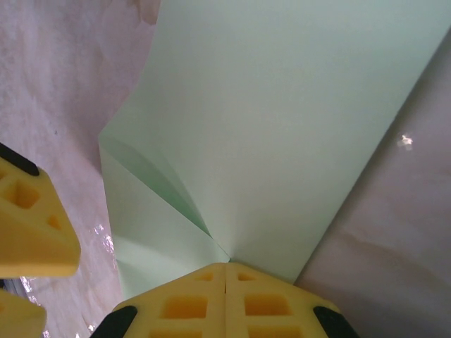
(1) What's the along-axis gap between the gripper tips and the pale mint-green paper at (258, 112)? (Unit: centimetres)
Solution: The remaining forward travel before the fingers are even with the pale mint-green paper at (258, 112) is 1.6 cm.
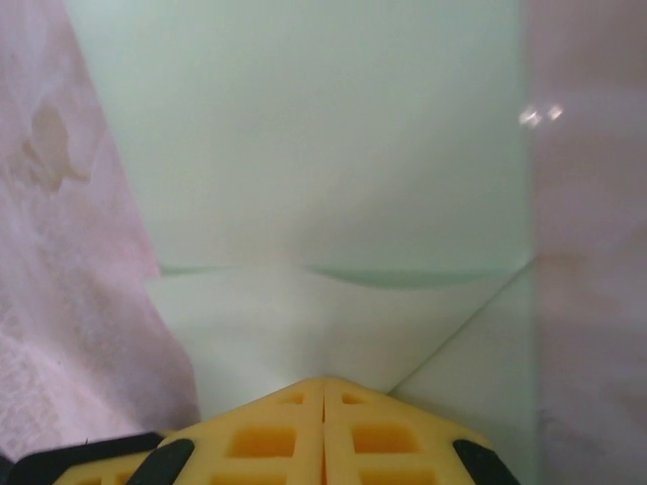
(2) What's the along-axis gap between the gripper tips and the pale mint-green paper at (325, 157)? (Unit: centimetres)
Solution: The remaining forward travel before the fingers are even with the pale mint-green paper at (325, 157) is 0.6 cm.
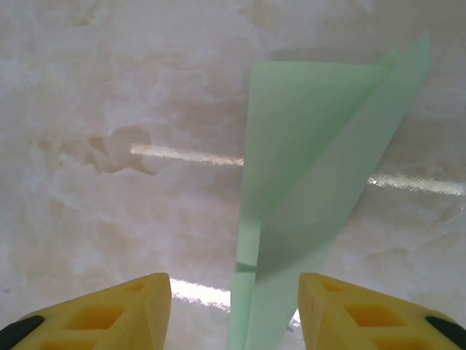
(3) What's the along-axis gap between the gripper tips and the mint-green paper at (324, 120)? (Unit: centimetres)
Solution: The remaining forward travel before the fingers are even with the mint-green paper at (324, 120) is 6.8 cm.
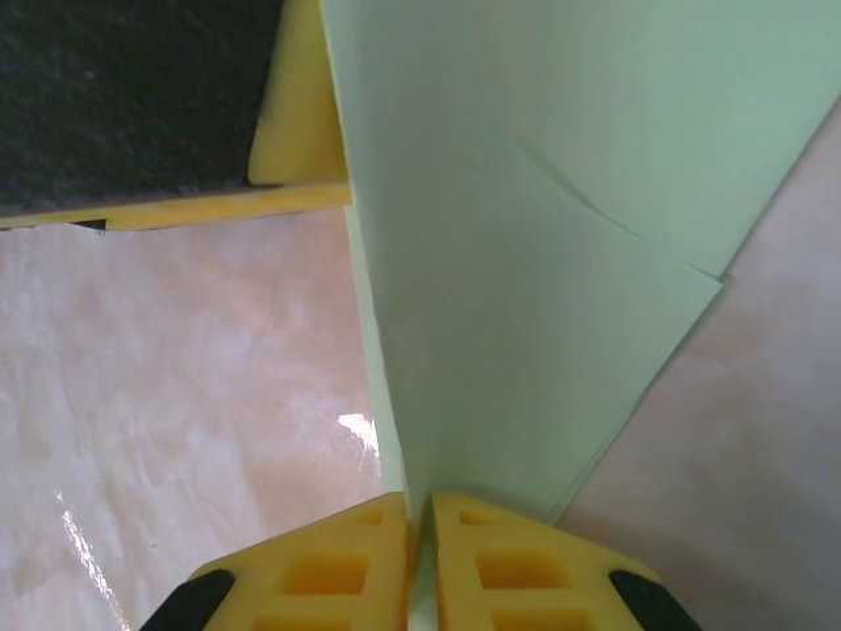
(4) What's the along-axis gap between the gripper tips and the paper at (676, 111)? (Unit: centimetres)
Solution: The remaining forward travel before the fingers are even with the paper at (676, 111) is 1.8 cm.
